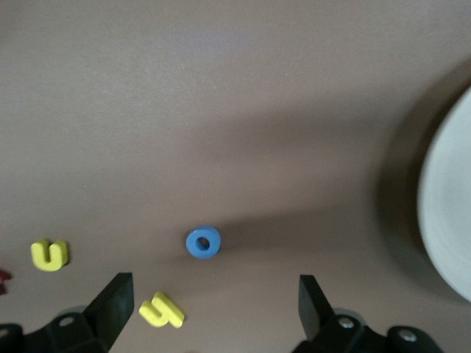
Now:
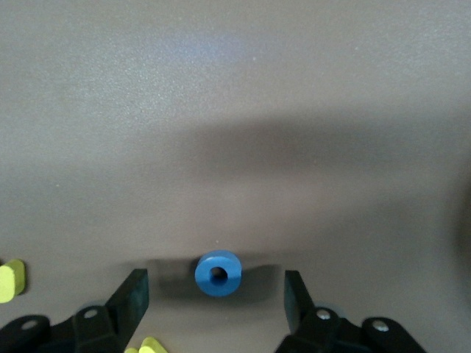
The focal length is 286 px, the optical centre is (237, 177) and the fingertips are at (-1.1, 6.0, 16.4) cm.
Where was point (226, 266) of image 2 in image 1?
[208, 236]
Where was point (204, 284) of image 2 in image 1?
[193, 250]
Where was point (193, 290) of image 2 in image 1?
[185, 254]
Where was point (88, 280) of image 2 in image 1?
[111, 253]
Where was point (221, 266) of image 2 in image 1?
[204, 236]
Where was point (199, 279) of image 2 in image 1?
[189, 246]
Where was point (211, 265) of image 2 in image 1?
[197, 236]
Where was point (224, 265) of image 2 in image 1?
[206, 235]
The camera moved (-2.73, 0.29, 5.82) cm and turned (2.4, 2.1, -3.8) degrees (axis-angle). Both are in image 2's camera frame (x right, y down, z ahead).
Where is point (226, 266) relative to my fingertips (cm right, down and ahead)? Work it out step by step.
Match in image 1: (208, 236)
Lens distortion: small
With the camera's turn undone = (208, 236) rotated by (-2.4, -2.1, 3.8) degrees = (193, 246)
Shift in x = 193 − 226 = -33 px
Pixels from centre = 193 − 237 = -44 px
Depth = (focal length × move right − pixels from centre × move ahead) ÷ shift = (286 × (-2.73) − (-44) × 5.82) ÷ (-33) = (-780.78 − (-256.08)) ÷ (-33) = -524.7 ÷ (-33) = 15.9 cm
Right of the camera = (x − centre x) × depth ÷ focal length = (226 − 237) × 15.9 ÷ 286 = -0.6 cm
Down from the camera = (y − centre y) × depth ÷ focal length = (266 − 177) × 15.9 ÷ 286 = 4.9 cm
Offset = (right, down, depth) − fingertips = (-0.6, 4.9, 15.9) − (-1.1, 6.0, 16.4) = (0.5, -1.1, -0.5) cm
Would closing now pinch that exact spot? maybe
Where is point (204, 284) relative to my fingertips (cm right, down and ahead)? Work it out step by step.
Match in image 1: (193, 250)
Lens distortion: small
With the camera's turn undone = (193, 250) rotated by (-2.4, -2.1, 3.8) degrees = (176, 260)
Shift in x = 176 − 204 = -28 px
Pixels from centre = 176 − 237 = -61 px
Depth = (focal length × move right − pixels from centre × move ahead) ÷ shift = (286 × (-2.73) − (-61) × 5.82) ÷ (-28) = (-780.78 − (-355.02)) ÷ (-28) = -425.76 ÷ (-28) = 15.2 cm
Right of the camera = (x − centre x) × depth ÷ focal length = (204 − 237) × 15.2 ÷ 286 = -1.8 cm
Down from the camera = (y − centre y) × depth ÷ focal length = (284 − 177) × 15.2 ÷ 286 = 5.7 cm
Offset = (right, down, depth) − fingertips = (-1.8, 5.7, 15.2) − (-1.1, 6.0, 16.4) = (-0.7, -0.3, -1.2) cm
Would closing now pinch that exact spot? yes
